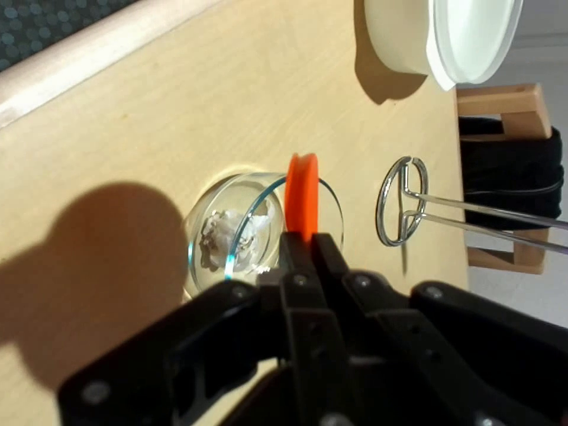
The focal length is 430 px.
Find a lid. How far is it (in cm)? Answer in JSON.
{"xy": [302, 196], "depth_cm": 16.9}
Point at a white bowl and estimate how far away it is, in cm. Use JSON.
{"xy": [474, 36], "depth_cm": 53.4}
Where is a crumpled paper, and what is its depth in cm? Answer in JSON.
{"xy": [219, 233], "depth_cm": 39.0}
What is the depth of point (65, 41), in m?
0.301
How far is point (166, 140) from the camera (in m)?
0.357
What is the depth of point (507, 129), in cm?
74.1
